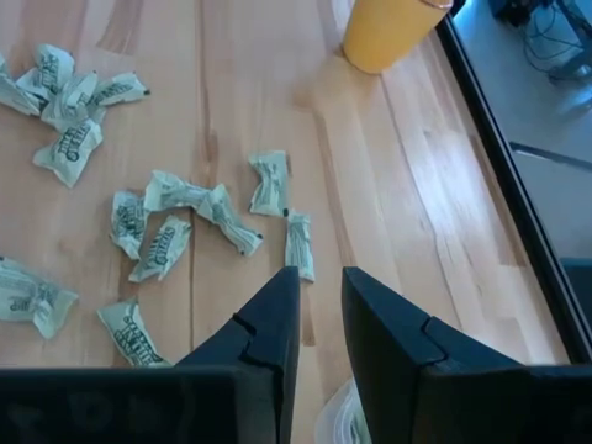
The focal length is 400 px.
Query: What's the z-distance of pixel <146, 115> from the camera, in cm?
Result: Maybe 31.0 centimetres.
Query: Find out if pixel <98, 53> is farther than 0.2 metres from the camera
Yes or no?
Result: Yes
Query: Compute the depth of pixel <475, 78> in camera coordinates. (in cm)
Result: About 54.1 centimetres.
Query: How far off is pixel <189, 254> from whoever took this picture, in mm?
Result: Maybe 273 millimetres.
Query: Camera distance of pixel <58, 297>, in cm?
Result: Somewhere near 22.1 centimetres.
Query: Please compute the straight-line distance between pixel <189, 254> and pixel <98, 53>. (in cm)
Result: 18.5 centimetres or so.
